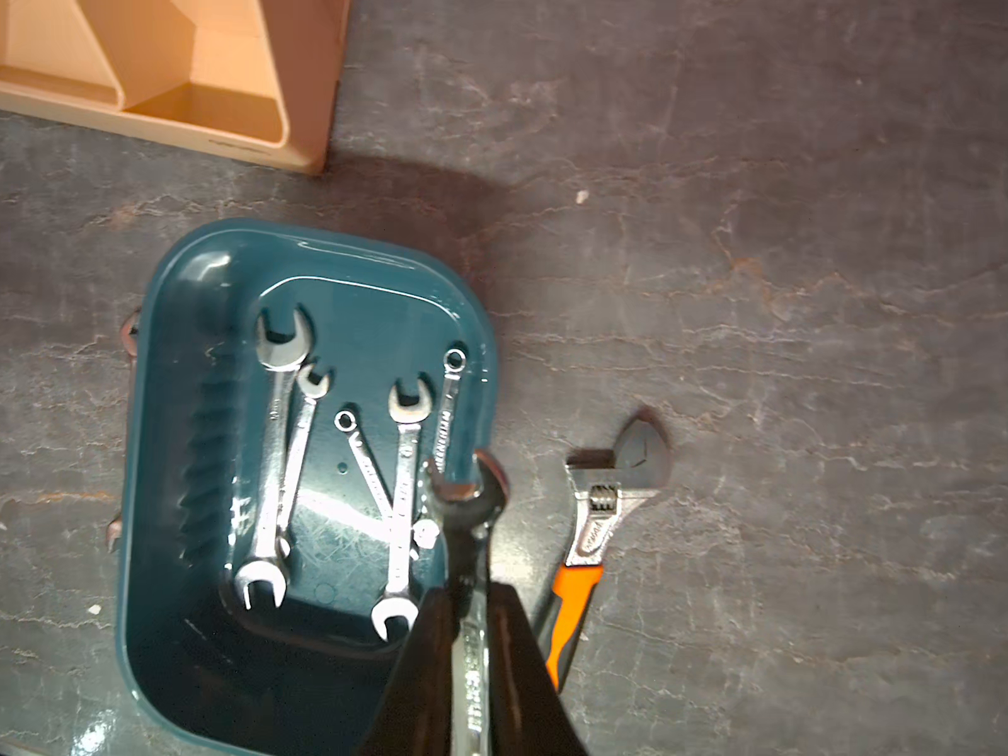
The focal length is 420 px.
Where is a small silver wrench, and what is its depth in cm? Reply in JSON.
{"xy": [396, 605], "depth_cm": 26.0}
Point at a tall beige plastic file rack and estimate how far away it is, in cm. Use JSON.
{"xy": [216, 77], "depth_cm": 23.6}
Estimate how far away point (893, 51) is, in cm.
22.2
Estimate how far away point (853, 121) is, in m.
0.227
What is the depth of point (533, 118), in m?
0.237
